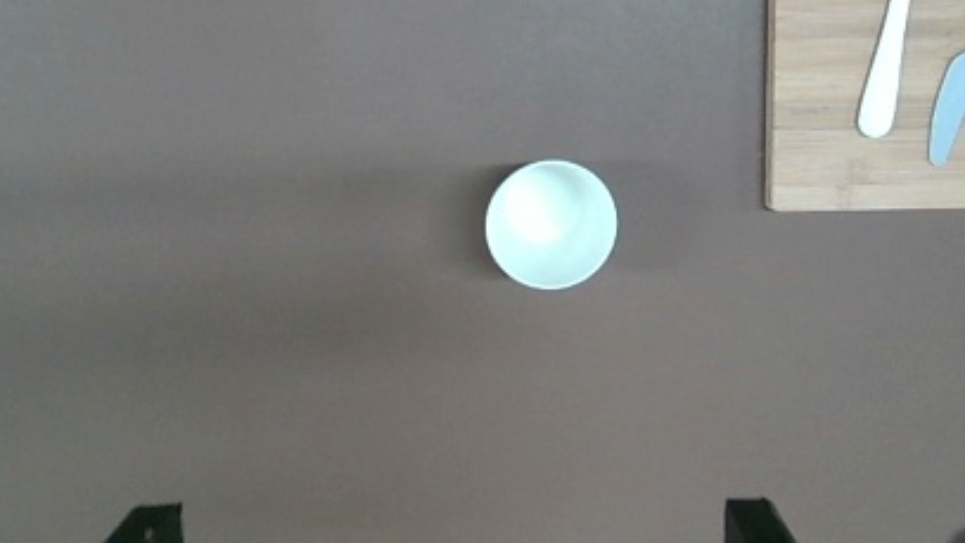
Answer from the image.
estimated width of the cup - 84mm
